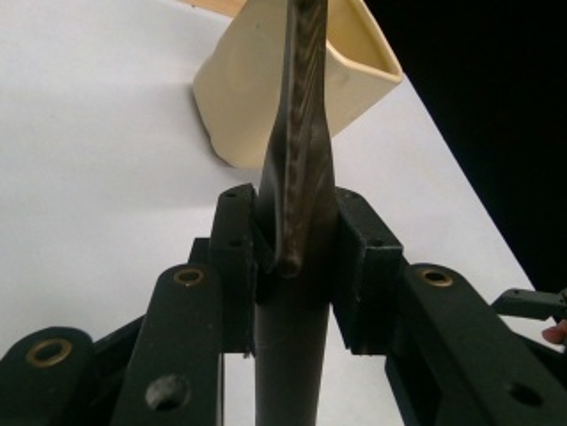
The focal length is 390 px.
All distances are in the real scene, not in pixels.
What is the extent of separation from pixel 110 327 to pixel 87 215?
0.058 metres

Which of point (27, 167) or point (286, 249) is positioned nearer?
point (286, 249)

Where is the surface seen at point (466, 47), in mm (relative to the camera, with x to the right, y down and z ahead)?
(541, -492, 1190)

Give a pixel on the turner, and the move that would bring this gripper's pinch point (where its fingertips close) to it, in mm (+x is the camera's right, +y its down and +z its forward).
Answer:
(305, 134), offset (5, -18, -31)

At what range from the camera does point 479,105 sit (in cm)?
117.6

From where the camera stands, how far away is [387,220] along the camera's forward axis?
0.378 meters

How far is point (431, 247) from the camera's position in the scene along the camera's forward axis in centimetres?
40.9

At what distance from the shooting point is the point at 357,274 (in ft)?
0.266

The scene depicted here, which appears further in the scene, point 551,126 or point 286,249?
point 551,126

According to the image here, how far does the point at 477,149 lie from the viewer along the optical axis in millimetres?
1185

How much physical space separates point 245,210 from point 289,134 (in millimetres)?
24

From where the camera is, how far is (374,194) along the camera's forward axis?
0.386 metres

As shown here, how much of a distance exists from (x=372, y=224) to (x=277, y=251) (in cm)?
2.2

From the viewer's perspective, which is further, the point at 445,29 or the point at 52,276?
the point at 445,29

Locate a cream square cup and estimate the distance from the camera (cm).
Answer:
(248, 98), 22.8 cm

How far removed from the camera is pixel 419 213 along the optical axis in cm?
42.5

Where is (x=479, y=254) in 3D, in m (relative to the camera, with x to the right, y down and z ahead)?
(0.229, 0.049, 0.475)

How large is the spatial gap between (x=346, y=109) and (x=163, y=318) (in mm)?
202

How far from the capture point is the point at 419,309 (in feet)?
0.225
